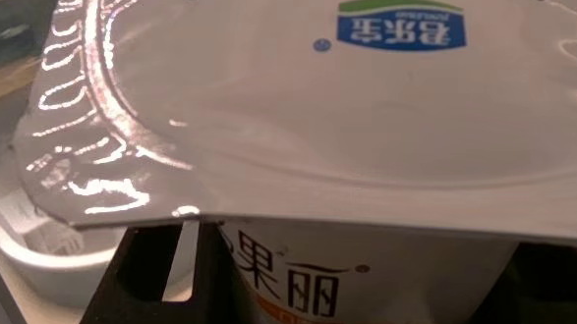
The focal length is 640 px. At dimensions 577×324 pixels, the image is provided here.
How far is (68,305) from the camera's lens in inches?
21.33

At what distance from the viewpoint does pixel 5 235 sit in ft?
1.785

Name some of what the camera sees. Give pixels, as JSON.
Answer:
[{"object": "cup", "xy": [395, 24]}]

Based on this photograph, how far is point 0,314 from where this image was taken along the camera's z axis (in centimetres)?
34.3

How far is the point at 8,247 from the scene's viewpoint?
53.5 cm

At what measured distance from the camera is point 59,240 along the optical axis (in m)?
0.563

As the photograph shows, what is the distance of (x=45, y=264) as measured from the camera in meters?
0.522
